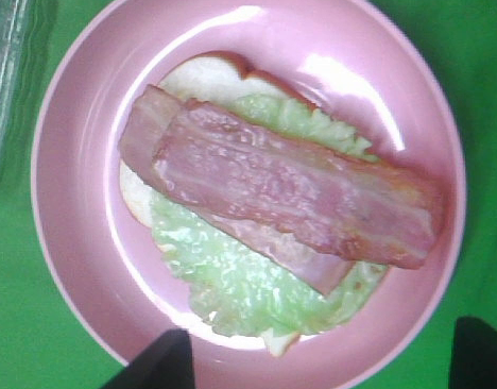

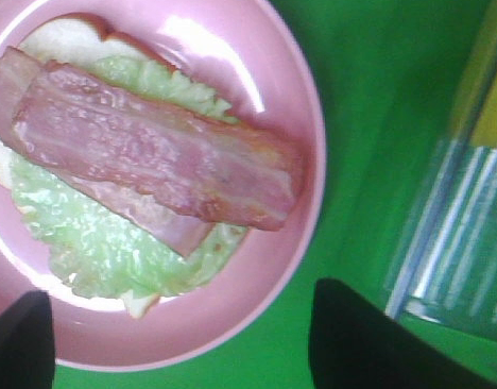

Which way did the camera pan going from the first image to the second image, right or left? right
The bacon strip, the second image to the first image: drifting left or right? right
